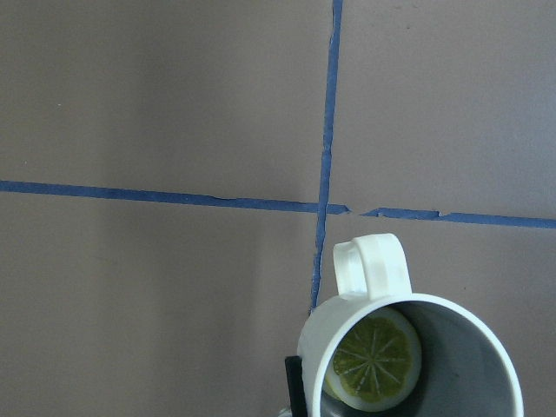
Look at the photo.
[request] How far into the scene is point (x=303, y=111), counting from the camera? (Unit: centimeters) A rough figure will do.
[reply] 40 cm
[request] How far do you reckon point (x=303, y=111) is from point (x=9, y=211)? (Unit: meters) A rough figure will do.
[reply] 0.29 m
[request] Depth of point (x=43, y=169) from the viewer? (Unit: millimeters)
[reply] 374 mm
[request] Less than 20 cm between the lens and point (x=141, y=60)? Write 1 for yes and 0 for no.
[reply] 0
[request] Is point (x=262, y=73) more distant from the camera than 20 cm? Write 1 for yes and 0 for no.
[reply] 1
